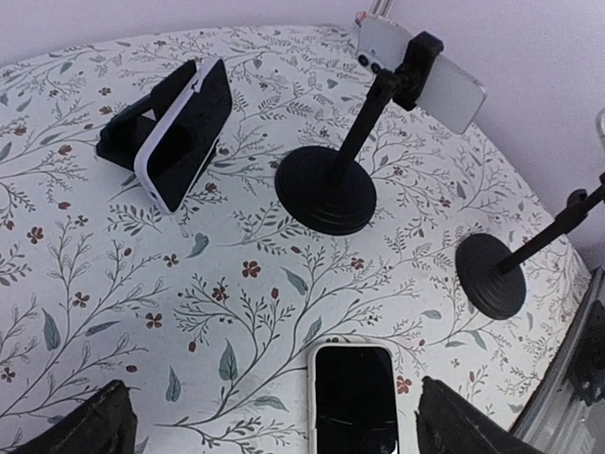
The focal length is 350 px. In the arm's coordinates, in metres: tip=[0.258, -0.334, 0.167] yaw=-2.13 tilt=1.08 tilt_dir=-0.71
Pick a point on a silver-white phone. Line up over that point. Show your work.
Silver-white phone: pixel (457, 94)
Going straight down, the gripper lands at: (217, 423)
Offset right in the image ≈ 0.178 m
Offset up in the image ≈ 0.252 m
Image right, in the arm's axes = (cos(yaw), sin(yaw)) = (cos(-2.13), sin(-2.13)) = (-0.531, -0.848)
Image up, in the arm's axes = (-sin(yaw), cos(yaw)) = (0.848, -0.531)
Move = offset right × image right + offset up × image up = 0.178 × (-0.531, -0.848) + 0.252 × (0.848, -0.531) = (0.119, -0.285) m
New position = tip + move = (0.258, -0.334) + (0.119, -0.285) = (0.377, -0.619) m
Distance to move = √(0.119² + (-0.285)²) = 0.309 m
Lined up before the move (within 0.02 m)? 0.309 ≥ 0.02, so no
